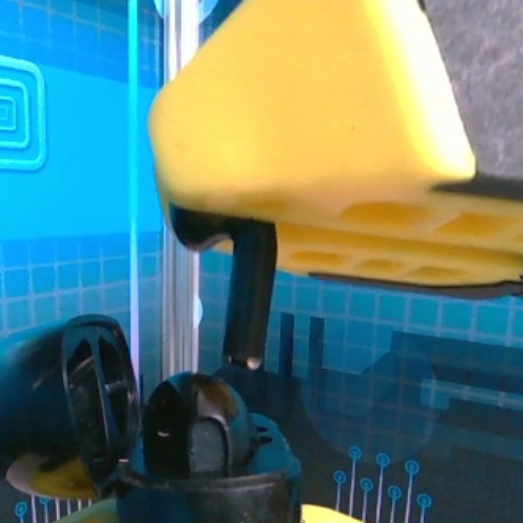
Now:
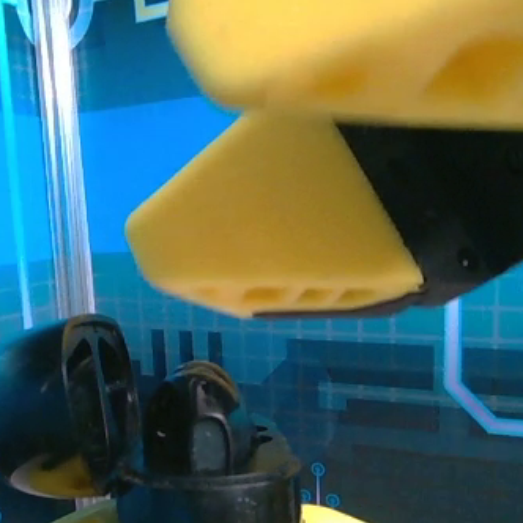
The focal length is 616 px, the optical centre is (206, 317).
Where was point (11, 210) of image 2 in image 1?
[128, 180]
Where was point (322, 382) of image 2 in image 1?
[425, 378]
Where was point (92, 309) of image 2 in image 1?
[196, 284]
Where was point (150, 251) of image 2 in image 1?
moved
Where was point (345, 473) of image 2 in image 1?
[441, 474]
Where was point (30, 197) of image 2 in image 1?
[147, 169]
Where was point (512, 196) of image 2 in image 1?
moved
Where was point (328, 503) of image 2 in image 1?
[418, 503]
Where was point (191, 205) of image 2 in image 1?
moved
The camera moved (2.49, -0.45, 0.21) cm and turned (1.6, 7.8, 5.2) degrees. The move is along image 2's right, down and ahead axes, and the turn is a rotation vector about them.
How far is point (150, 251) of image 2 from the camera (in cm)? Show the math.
Same point in image 1: it moved, so can't triangulate
Depth by eye ≈ 11.7 cm
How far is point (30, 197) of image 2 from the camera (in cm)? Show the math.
Same point in image 1: (147, 169)
Lens distortion: small
With the camera's turn undone = (147, 169) rotated by (-1.6, -7.8, -5.2) degrees = (49, 194)
Disparity in x = 49 - 30 = 19 px
Pixels from centre = 49 - 206 = -157 px
Depth = (focal length · move right - pixels from centre · move ahead) / disparity = (616 · 2.49 - (-157) · 0.21) / 19 = (1533.84 - (-32.97)) / 19 = 1566.81 / 19 = 82.5 cm
